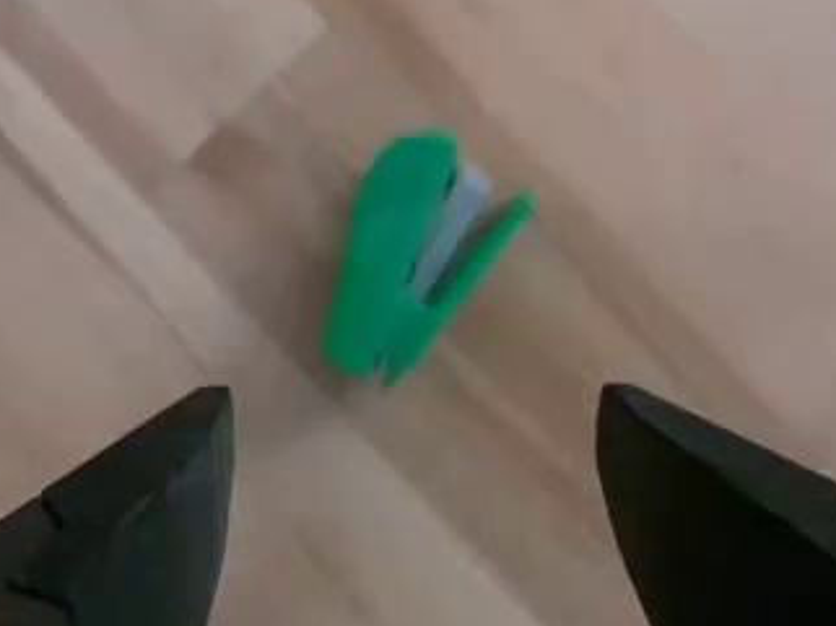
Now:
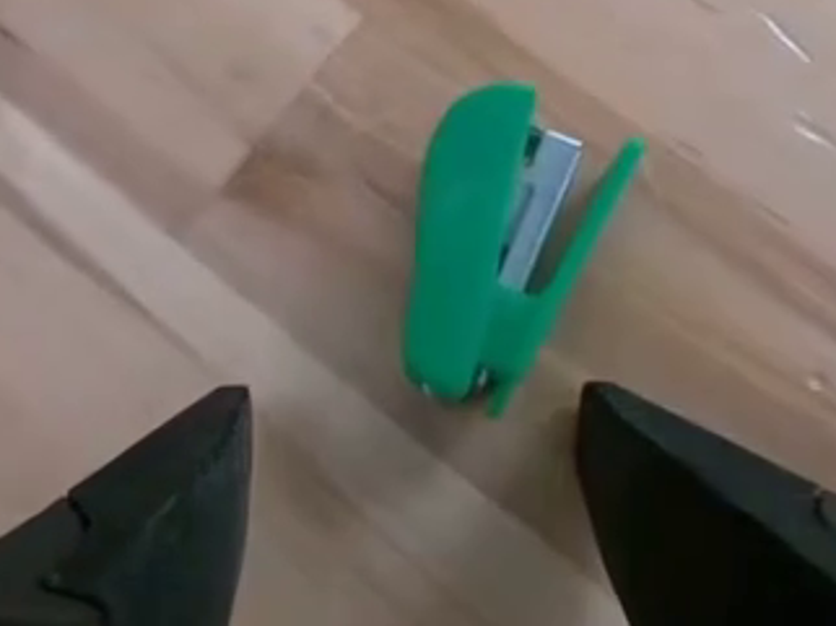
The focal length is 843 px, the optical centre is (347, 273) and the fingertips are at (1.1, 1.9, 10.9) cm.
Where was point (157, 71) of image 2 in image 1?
[140, 45]
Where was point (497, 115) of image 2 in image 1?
[426, 159]
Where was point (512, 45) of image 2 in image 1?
[452, 76]
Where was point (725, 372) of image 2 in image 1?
[567, 374]
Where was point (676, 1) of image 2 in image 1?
[598, 61]
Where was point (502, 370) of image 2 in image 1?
[398, 358]
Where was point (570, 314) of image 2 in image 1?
[457, 313]
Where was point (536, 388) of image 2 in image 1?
[423, 369]
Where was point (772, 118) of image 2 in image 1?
[658, 177]
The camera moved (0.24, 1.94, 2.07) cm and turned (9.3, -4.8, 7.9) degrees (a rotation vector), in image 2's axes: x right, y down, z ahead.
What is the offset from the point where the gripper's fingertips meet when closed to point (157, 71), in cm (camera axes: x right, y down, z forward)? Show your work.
Same point in image 1: (140, 45)
Lens distortion: small
Corrected for the turn = (140, 45) rotated by (-9.3, 4.8, -7.9) degrees = (199, 213)
Disparity in y = 213 - 71 = 142 px
Pixels from centre = 213 - 273 = -60 px
Depth = (focal length * move down - pixels from centre * move ahead) / disparity = (843 * 1.94 - (-60) * 2.07) / 142 = (1635.42 - (-124.2)) / 142 = 1759.62 / 142 = 12.4 cm
Right of the camera = (x - centre x) * depth / focal length = (157 - 347) * 12.4 / 843 = -2.8 cm
Down from the camera = (y - centre y) * depth / focal length = (71 - 273) * 12.4 / 843 = -3.0 cm
From the fingertips = (right, down, depth) - fingertips = (-2.8, -3.0, 12.4) - (1.1, 1.9, 10.9) = (-3.9, -4.9, 1.5) cm
Between the fingers? no
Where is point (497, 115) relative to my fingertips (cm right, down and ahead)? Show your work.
Same point in image 1: (426, 159)
Lens distortion: small
Corrected for the turn = (426, 159) rotated by (-9.3, 4.8, -7.9) degrees = (490, 281)
Disparity in y = 281 - 115 = 166 px
Pixels from centre = 281 - 273 = 8 px
Depth = (focal length * move down - pixels from centre * move ahead) / disparity = (843 * 1.94 - 8 * 2.07) / 166 = (1635.42 - 16.56) / 166 = 1618.86 / 166 = 9.8 cm
Right of the camera = (x - centre x) * depth / focal length = (497 - 347) * 9.8 / 843 = 1.7 cm
Down from the camera = (y - centre y) * depth / focal length = (115 - 273) * 9.8 / 843 = -1.8 cm
From the fingertips = (right, down, depth) - fingertips = (1.7, -1.8, 9.8) - (1.1, 1.9, 10.9) = (0.6, -3.7, -1.1) cm
Between the fingers? no
